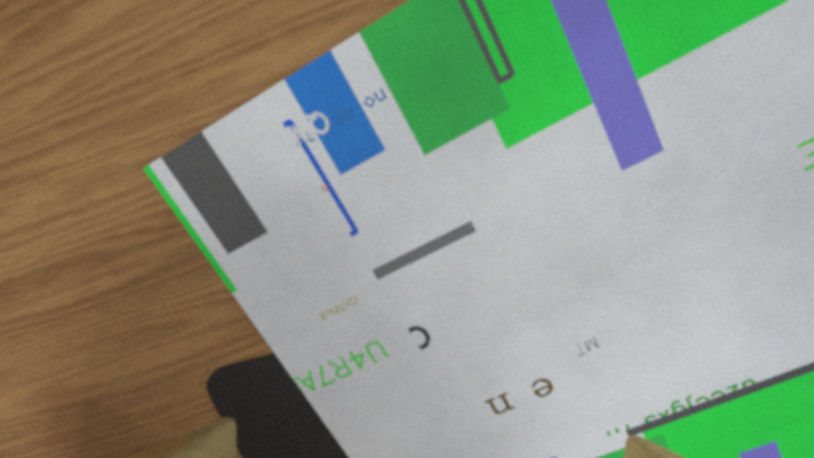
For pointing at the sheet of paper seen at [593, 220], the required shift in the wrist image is up.
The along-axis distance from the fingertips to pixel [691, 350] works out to 4 centimeters.
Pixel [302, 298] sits 7 centimeters from the gripper's fingertips.
